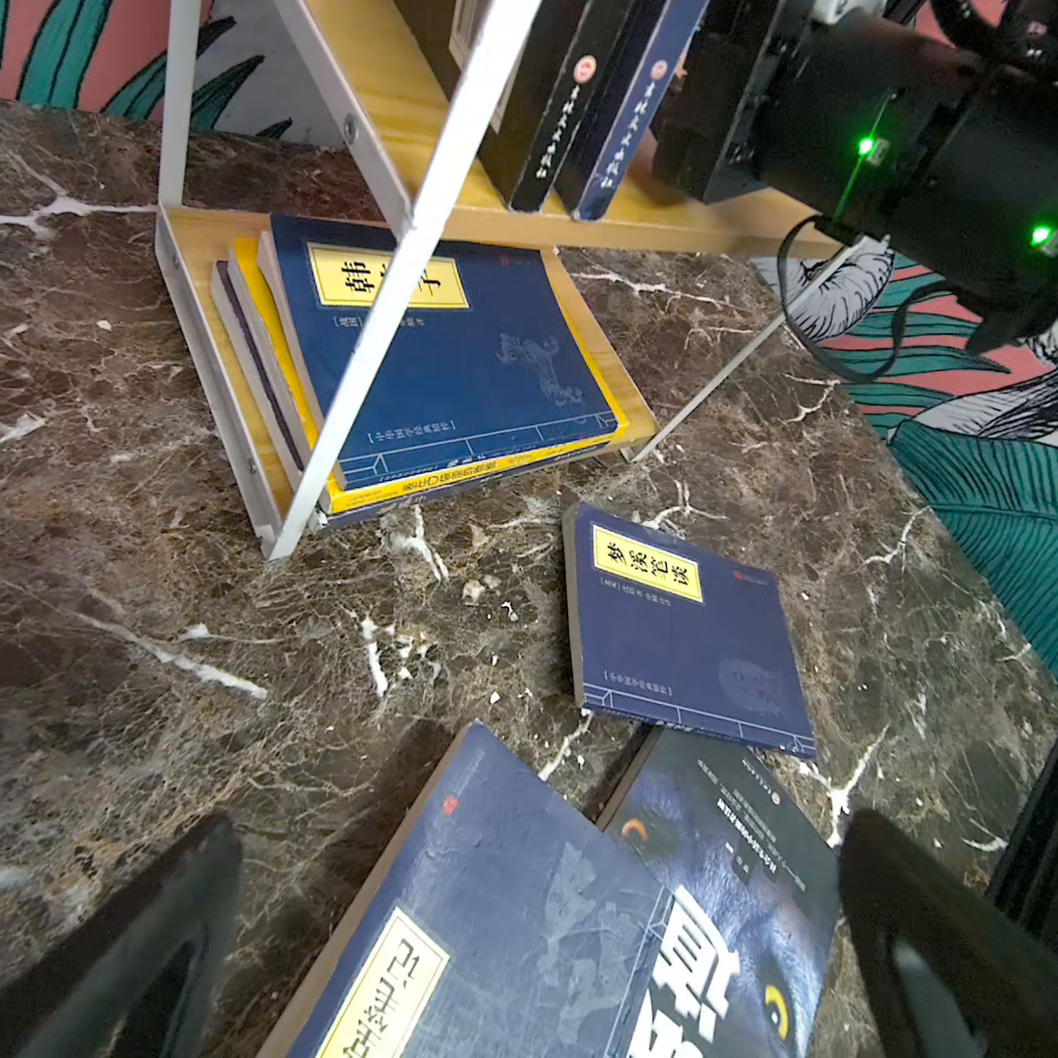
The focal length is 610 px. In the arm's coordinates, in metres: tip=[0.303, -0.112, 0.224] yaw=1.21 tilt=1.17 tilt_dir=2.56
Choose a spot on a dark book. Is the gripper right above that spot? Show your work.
Dark book: at (550, 107)
Where the gripper would land: (290, 941)
Offset right in the image: about -0.009 m (measured in the arm's xy plane; from this camera angle, the point appears right of the landing spot)
Offset up in the image: about 0.162 m
Image right, in the arm's axes = (cos(yaw), sin(yaw)) = (cos(1.21), sin(1.21)) = (0.353, 0.936)
Image up, in the arm's axes = (-sin(yaw), cos(yaw)) = (-0.936, 0.353)
Move = offset right * image right + offset up * image up = -0.009 * (0.353, 0.936) + 0.162 * (-0.936, 0.353) = (-0.155, 0.049) m
Goal = tip + move = (0.303, -0.112) + (-0.155, 0.049) = (0.148, -0.063) m
Distance to move = sqrt((-0.155)^2 + 0.049^2) = 0.163 m
Lined up (within 0.02 m)? 0.163 >= 0.02, so no
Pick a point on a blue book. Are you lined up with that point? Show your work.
Blue book: at (490, 386)
Where the gripper would land: (290, 941)
Offset right in the image: about 0.041 m
Offset up in the image: about 0.239 m
Image right, in the arm's axes = (cos(yaw), sin(yaw)) = (cos(1.21), sin(1.21)) = (0.353, 0.936)
Image up, in the arm's axes = (-sin(yaw), cos(yaw)) = (-0.936, 0.353)
Move = offset right * image right + offset up * image up = 0.041 * (0.353, 0.936) + 0.239 * (-0.936, 0.353) = (-0.209, 0.123) m
Goal = tip + move = (0.303, -0.112) + (-0.209, 0.123) = (0.094, 0.011) m
Distance to move = sqrt((-0.209)^2 + 0.123^2) = 0.243 m
Lined up (within 0.02 m)? 0.243 >= 0.02, so no
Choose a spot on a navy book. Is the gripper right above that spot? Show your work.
Navy book: at (683, 655)
Where the gripper would land: (290, 941)
Offset right in the image: about 0.204 m
Offset up in the image: about 0.142 m
Image right, in the arm's axes = (cos(yaw), sin(yaw)) = (cos(1.21), sin(1.21)) = (0.353, 0.936)
Image up, in the arm's axes = (-sin(yaw), cos(yaw)) = (-0.936, 0.353)
Move = offset right * image right + offset up * image up = 0.204 * (0.353, 0.936) + 0.142 * (-0.936, 0.353) = (-0.061, 0.241) m
Goal = tip + move = (0.303, -0.112) + (-0.061, 0.241) = (0.242, 0.129) m
Distance to move = sqrt((-0.061)^2 + 0.241^2) = 0.249 m
Lined up (within 0.02 m)? 0.249 >= 0.02, so no
